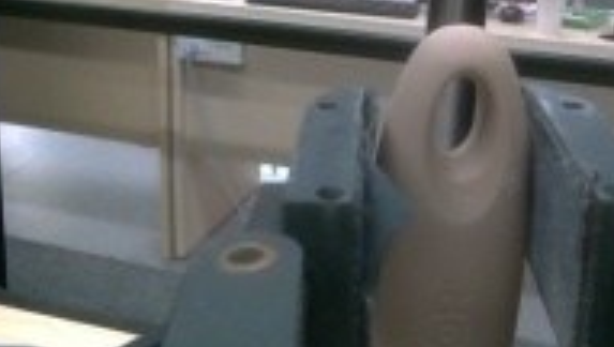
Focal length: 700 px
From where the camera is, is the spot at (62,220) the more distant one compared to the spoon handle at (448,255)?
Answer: yes
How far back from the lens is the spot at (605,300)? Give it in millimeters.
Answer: Its depth is about 78 millimeters.
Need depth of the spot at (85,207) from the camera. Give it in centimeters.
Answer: Depth: 237.9 centimeters.
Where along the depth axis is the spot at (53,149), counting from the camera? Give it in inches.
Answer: About 109.4 inches from the camera.
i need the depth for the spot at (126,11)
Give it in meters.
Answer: Somewhere near 1.307 meters.
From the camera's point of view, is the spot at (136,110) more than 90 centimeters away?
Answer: yes
